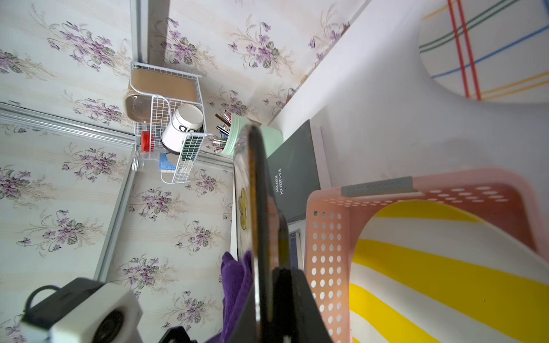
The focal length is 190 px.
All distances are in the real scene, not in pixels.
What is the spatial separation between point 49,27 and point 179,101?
1.028ft

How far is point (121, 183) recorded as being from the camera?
0.691 meters

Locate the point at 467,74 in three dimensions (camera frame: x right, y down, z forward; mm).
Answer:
(218, -102, 219)

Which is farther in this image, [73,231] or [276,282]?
[73,231]

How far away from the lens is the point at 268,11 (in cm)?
43.3

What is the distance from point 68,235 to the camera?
0.589 m

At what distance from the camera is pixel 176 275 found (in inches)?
27.41

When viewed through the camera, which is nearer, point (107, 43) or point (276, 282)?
point (276, 282)

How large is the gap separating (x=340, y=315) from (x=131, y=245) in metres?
0.704

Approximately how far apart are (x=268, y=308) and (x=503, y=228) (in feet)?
0.769

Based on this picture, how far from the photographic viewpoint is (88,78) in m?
0.551

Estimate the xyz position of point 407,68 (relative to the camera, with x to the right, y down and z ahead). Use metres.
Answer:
(0.194, -0.141, 0.284)

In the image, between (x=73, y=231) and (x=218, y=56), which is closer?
(x=218, y=56)

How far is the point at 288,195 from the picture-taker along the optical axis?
0.417m

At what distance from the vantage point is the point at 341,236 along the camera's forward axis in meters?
0.301

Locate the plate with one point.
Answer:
(258, 193)

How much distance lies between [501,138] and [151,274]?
0.883 meters

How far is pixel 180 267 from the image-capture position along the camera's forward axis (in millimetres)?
711
